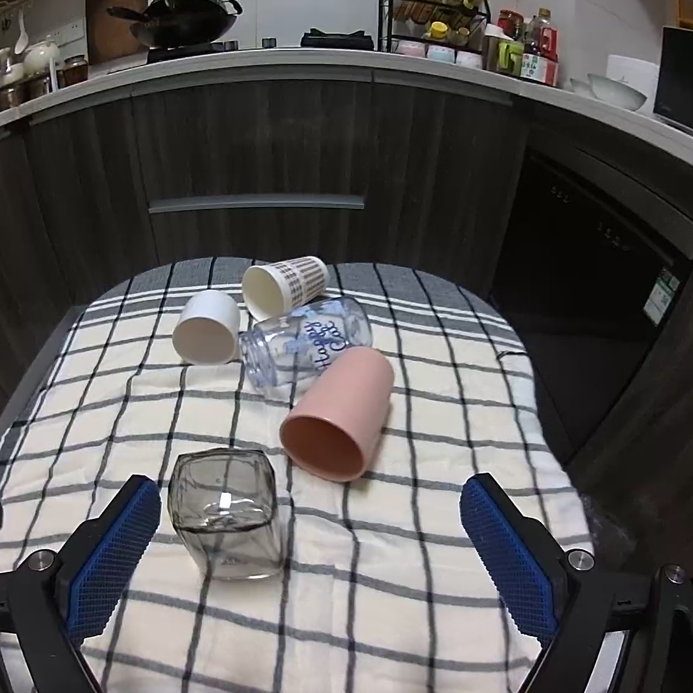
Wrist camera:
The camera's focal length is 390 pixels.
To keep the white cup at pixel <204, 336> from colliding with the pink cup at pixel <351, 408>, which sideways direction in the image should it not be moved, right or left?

Right.

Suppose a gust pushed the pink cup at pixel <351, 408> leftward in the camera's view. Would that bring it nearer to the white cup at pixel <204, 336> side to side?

Yes.

